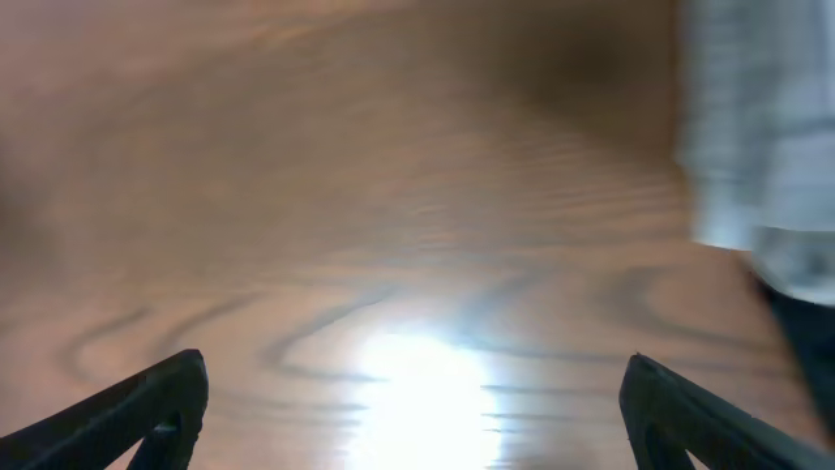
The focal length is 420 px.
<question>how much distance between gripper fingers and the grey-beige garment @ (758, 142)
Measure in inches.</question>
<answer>7.9 inches</answer>
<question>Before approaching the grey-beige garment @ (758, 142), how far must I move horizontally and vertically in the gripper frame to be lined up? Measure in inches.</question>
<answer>right by 6.2 inches; up by 1.1 inches</answer>
